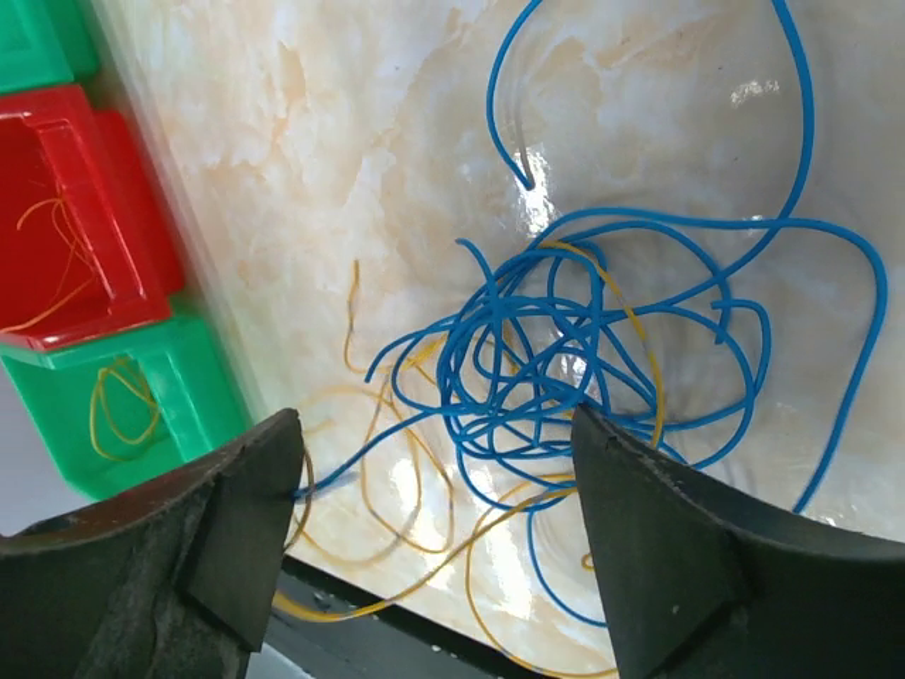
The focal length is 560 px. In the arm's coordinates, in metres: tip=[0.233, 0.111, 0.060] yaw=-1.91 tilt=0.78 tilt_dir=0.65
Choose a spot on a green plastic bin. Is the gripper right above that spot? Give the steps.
Green plastic bin: at (45, 41)
Where the gripper would land: (535, 352)
Error right in the picture ≈ -0.246 m
Error up in the picture ≈ 0.091 m
Picture right, in the arm's axes = (cos(yaw), sin(yaw)) = (cos(-1.91), sin(-1.91)) = (-0.333, -0.943)
Picture up, in the arm's axes = (-sin(yaw), cos(yaw)) = (0.943, -0.333)
Move = error right × picture right + error up × picture up = -0.246 × (-0.333, -0.943) + 0.091 × (0.943, -0.333) = (0.168, 0.202) m
Goal = tip + move = (0.233, 0.111) + (0.168, 0.202) = (0.401, 0.313) m
Length of the move = √(0.168² + 0.202²) = 0.263 m
Lined up (within 0.02 m)? 0.263 ≥ 0.02, so no
